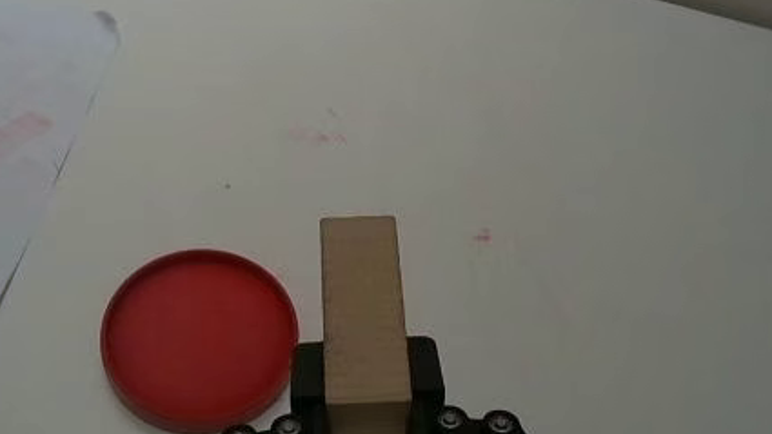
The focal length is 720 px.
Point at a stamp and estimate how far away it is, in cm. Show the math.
Location: (364, 324)
Opposite edges: (323, 333), (406, 327)
Apparent size = sqrt((406 - 323)^2 + (333 - 327)^2) = 83 px
True size ≈ 1.9 cm
Depth = focal length * true size / apparent size = 720 * 1.9 / 83 = 16.5 cm
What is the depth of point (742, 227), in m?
0.324
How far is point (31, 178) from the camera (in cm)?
28.1
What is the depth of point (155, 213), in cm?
28.2
